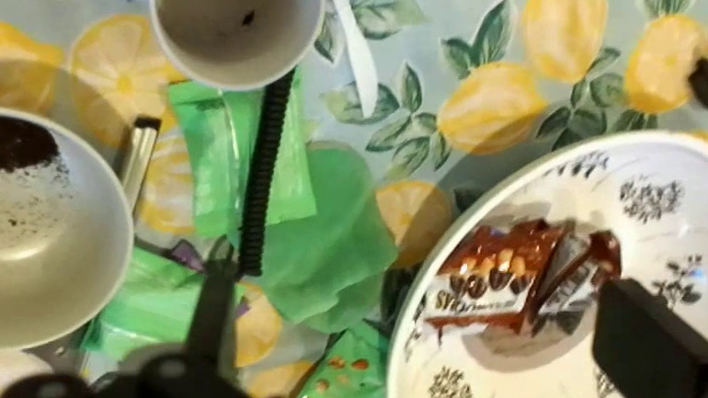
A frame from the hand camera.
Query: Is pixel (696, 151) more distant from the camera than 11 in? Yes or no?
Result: yes
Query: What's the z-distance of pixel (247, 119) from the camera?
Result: 16.5 in
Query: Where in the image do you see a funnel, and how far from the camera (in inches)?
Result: can't see any funnel
